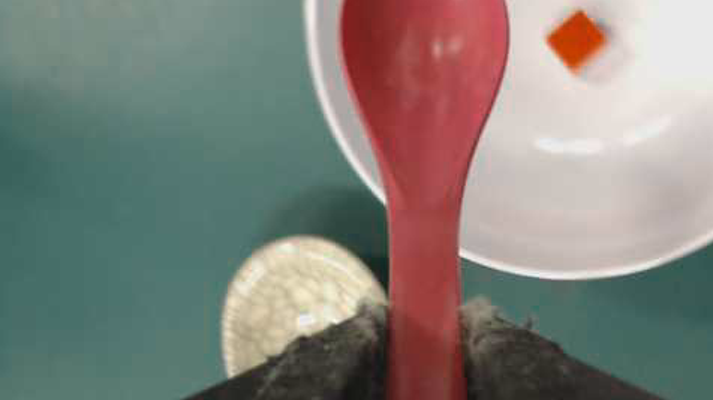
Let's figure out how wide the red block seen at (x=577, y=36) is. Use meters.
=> 0.015 meters.
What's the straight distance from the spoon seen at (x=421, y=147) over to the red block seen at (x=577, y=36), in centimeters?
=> 16.5 centimeters.
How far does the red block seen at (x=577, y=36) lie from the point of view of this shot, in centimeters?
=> 31.3 centimeters.
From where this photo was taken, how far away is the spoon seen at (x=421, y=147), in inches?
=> 6.5 inches.
